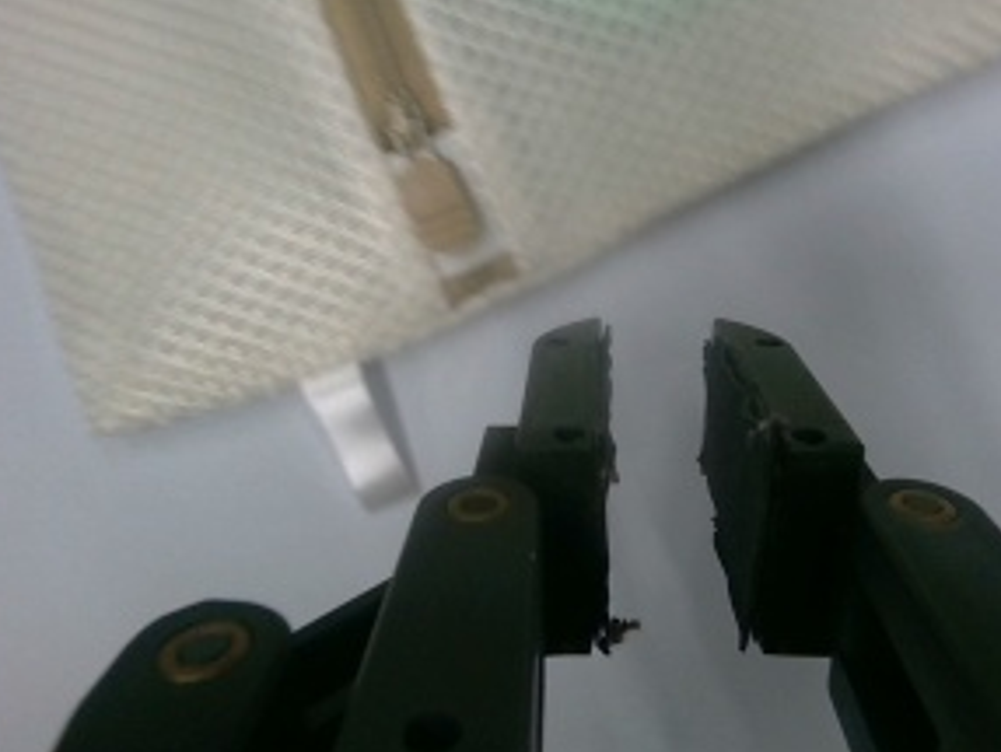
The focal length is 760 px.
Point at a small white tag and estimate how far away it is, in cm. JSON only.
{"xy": [337, 393], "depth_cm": 15.0}
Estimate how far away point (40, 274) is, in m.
0.15
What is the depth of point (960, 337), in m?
0.16
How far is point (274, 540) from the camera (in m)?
0.15
